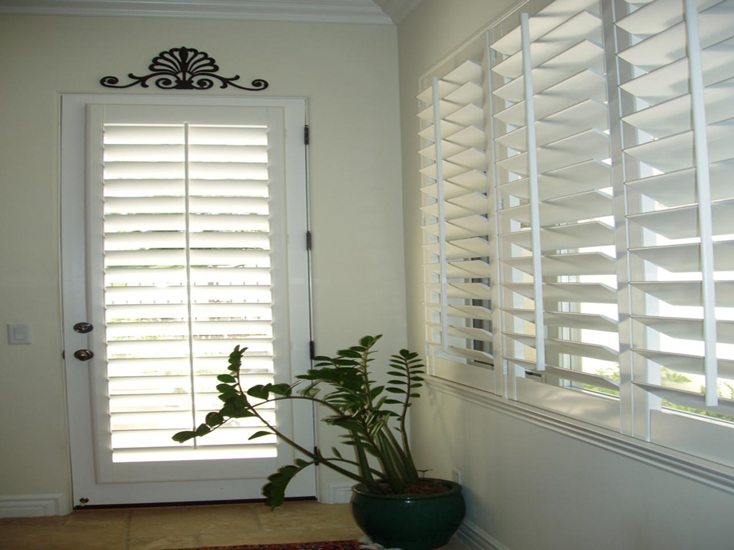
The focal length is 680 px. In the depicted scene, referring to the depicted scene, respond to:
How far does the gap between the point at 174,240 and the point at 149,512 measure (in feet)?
4.50

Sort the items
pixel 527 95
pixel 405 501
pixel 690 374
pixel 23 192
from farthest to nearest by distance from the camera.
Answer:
pixel 23 192 → pixel 405 501 → pixel 527 95 → pixel 690 374

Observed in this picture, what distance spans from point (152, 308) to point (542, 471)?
6.75 ft

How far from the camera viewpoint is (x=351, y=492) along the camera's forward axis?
3314mm

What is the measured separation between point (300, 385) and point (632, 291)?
206 cm

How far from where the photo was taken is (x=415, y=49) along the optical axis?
3.42 metres

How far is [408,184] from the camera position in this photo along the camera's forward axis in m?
3.60

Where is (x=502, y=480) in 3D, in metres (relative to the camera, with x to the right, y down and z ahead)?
(0.52, 0.79, 2.61)

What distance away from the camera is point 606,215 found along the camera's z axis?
1.89 metres

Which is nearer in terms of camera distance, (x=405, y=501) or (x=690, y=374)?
(x=690, y=374)

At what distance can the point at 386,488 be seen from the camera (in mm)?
2854

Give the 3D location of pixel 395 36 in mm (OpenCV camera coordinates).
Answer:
(154, -1292, 3691)

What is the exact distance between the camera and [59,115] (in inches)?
136

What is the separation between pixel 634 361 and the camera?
1805 millimetres

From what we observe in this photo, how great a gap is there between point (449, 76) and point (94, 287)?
201cm

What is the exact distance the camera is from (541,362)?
203cm

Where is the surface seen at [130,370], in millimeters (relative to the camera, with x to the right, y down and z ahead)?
(-1184, 478, 3408)

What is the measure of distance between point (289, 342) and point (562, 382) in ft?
5.16

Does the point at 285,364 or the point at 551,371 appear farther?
the point at 285,364

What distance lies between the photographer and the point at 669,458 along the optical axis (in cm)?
169

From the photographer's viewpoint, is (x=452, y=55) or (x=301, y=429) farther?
(x=301, y=429)

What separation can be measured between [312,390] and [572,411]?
4.30 feet

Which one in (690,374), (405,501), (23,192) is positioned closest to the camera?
(690,374)
